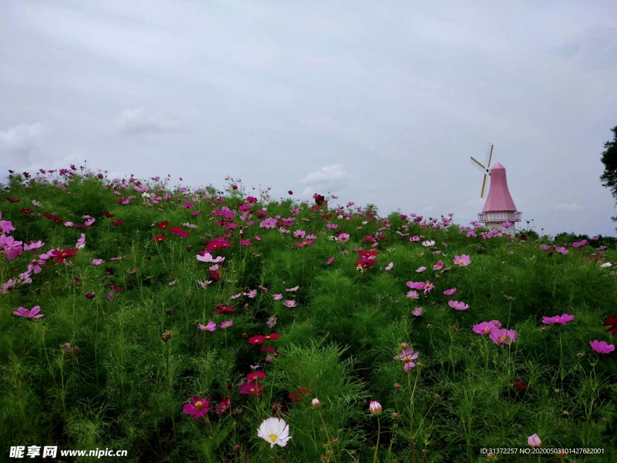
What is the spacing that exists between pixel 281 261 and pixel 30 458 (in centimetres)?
225

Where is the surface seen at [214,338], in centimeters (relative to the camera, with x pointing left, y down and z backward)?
(58, 66, -243)

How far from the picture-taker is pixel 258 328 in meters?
2.81

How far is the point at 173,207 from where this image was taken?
18.8ft

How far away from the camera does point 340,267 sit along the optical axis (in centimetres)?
338

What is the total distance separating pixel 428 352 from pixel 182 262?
2252 mm

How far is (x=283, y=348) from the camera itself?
2.19m

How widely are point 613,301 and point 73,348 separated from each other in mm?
3140

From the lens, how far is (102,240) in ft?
13.2

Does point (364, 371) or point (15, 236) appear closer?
point (364, 371)

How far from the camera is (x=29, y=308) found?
230cm

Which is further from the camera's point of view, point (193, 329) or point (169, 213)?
point (169, 213)

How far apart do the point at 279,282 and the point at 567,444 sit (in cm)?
207

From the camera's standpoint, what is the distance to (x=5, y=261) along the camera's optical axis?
2.16 meters

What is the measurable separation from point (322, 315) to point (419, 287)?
2.28ft

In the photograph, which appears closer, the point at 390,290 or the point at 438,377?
the point at 438,377

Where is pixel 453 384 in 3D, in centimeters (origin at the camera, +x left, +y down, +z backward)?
(-68, 71, -184)

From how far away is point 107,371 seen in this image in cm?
191

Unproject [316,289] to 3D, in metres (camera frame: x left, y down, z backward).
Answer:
(-0.06, 0.45, -3.07)

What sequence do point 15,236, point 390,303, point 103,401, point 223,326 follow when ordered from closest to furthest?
1. point 103,401
2. point 223,326
3. point 390,303
4. point 15,236

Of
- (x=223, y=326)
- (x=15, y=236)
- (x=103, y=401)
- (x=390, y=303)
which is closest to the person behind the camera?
(x=103, y=401)

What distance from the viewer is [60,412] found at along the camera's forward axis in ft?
5.40

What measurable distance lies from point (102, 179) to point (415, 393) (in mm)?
6815
